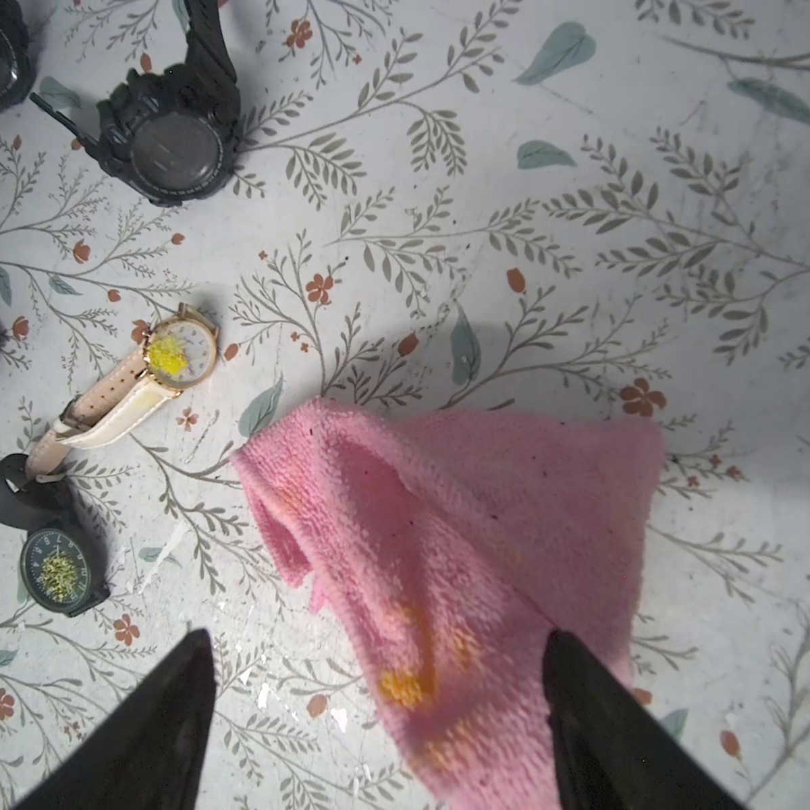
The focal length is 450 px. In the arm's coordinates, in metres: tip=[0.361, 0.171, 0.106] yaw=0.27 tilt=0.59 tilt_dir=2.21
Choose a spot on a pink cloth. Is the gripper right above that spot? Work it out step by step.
Pink cloth: pixel (426, 507)
Spot straight below the gripper: (415, 604)
Gap right in the picture: about 0.001 m
Gap up in the picture: about 0.023 m
Picture right, in the arm's axes = (cos(yaw), sin(yaw)) = (cos(0.27), sin(0.27)) = (0.964, 0.267)
Picture up, in the arm's axes = (-sin(yaw), cos(yaw)) = (-0.267, 0.964)
Move = gap right * picture right + gap up * picture up = 0.001 * (0.964, 0.267) + 0.023 * (-0.267, 0.964) = (-0.005, 0.022) m
Goal = tip + move = (0.361, 0.171) + (-0.005, 0.022) = (0.356, 0.193) m
Length of the move = sqrt((-0.005)^2 + 0.022^2) = 0.023 m
Lined up (within 0.02 m)? 0.023 >= 0.02, so no
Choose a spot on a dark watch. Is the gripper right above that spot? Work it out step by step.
Dark watch: pixel (165, 144)
Spot straight below the gripper: (415, 604)
Gap right in the picture: about -0.110 m
Gap up in the picture: about 0.156 m
Picture right, in the arm's axes = (cos(yaw), sin(yaw)) = (cos(0.27), sin(0.27)) = (0.964, 0.267)
Picture up, in the arm's axes = (-sin(yaw), cos(yaw)) = (-0.267, 0.964)
Move = gap right * picture right + gap up * picture up = -0.110 * (0.964, 0.267) + 0.156 * (-0.267, 0.964) = (-0.148, 0.121) m
Goal = tip + move = (0.361, 0.171) + (-0.148, 0.121) = (0.213, 0.292) m
Length of the move = sqrt((-0.148)^2 + 0.121^2) = 0.191 m
Lined up (within 0.02 m)? 0.191 >= 0.02, so no
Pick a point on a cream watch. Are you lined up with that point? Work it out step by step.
Cream watch: pixel (173, 361)
Spot straight below the gripper: (415, 604)
Gap right in the picture: about -0.115 m
Gap up in the picture: about 0.074 m
Picture right, in the arm's axes = (cos(yaw), sin(yaw)) = (cos(0.27), sin(0.27)) = (0.964, 0.267)
Picture up, in the arm's axes = (-sin(yaw), cos(yaw)) = (-0.267, 0.964)
Move = gap right * picture right + gap up * picture up = -0.115 * (0.964, 0.267) + 0.074 * (-0.267, 0.964) = (-0.131, 0.041) m
Goal = tip + move = (0.361, 0.171) + (-0.131, 0.041) = (0.230, 0.212) m
Length of the move = sqrt((-0.131)^2 + 0.041^2) = 0.137 m
Lined up (within 0.02 m)? 0.137 >= 0.02, so no
